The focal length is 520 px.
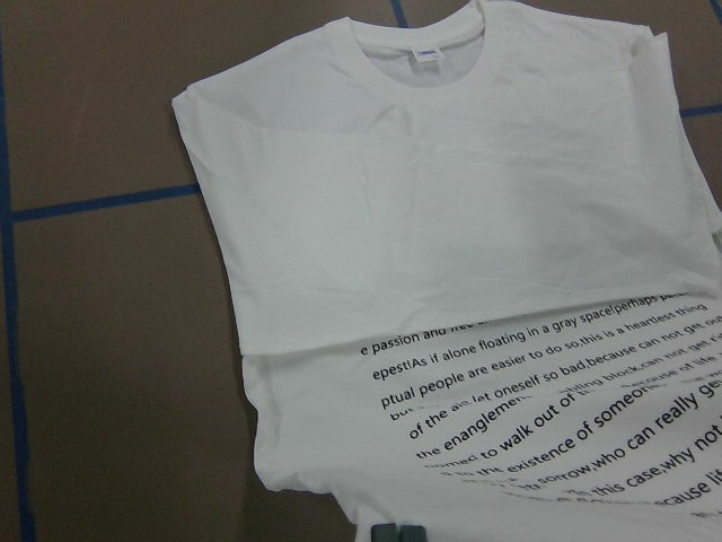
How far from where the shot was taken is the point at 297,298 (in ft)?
1.477

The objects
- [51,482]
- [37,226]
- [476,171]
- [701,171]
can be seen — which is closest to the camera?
[51,482]

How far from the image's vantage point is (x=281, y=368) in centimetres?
43.2

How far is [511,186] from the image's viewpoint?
509mm

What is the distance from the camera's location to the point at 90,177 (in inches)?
18.29

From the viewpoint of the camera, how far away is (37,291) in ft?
1.409

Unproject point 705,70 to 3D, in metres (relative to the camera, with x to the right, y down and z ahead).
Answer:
(0.394, -0.233, 0.597)

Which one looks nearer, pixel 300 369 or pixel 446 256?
pixel 300 369

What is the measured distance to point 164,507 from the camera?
394mm

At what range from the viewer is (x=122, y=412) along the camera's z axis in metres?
0.410

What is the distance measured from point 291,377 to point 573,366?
9.66 inches

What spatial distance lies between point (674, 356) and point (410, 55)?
0.389 metres

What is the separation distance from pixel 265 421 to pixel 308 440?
0.038 metres

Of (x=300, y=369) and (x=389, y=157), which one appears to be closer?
(x=300, y=369)

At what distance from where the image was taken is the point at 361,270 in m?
0.465

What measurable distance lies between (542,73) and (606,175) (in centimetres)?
13.1

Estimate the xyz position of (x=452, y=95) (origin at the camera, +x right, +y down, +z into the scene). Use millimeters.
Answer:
(93, -183, 538)

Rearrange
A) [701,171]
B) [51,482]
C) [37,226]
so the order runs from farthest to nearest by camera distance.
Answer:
1. [701,171]
2. [37,226]
3. [51,482]

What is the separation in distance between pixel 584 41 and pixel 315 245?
39.2 centimetres

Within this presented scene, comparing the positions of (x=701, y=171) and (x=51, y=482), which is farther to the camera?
(x=701, y=171)

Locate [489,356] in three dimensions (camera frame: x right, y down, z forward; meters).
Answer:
(0.110, 0.071, 0.455)

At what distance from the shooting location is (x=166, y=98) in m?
0.498

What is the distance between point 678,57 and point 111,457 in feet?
2.314
